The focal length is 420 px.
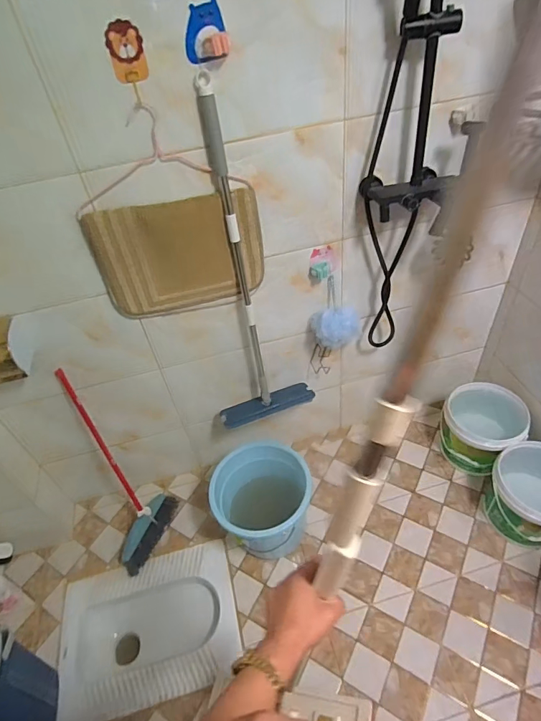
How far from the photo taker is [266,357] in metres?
1.415

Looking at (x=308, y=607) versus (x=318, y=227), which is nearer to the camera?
(x=308, y=607)

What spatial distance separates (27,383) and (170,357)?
421mm

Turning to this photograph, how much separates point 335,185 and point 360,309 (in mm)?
383

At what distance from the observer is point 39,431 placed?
1.379 m

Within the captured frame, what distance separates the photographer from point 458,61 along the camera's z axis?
97.9cm

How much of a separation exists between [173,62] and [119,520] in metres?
1.439

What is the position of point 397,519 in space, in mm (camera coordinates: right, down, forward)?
(439, 553, 1456)

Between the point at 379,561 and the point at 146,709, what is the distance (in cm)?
79.0

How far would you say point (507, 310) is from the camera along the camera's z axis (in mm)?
1463

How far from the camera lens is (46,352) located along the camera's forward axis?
1163 millimetres

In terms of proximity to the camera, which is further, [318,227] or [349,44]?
[318,227]

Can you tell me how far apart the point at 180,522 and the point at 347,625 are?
0.663 meters

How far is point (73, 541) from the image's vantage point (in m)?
1.505

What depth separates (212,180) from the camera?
3.159ft

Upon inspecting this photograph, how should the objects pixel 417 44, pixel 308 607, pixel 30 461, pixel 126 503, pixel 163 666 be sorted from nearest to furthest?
pixel 308 607, pixel 417 44, pixel 163 666, pixel 30 461, pixel 126 503

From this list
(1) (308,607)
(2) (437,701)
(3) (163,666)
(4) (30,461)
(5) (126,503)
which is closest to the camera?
(1) (308,607)

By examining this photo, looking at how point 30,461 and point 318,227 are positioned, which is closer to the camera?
point 318,227

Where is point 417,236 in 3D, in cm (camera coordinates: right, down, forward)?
(41.5, -35.2, 118.8)

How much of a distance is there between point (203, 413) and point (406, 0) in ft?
3.999

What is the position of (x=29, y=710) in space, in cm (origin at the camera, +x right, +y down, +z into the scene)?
(-58.3, 84.6, 101.5)

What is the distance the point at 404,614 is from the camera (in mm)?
1262

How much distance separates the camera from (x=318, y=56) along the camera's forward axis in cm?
87.4
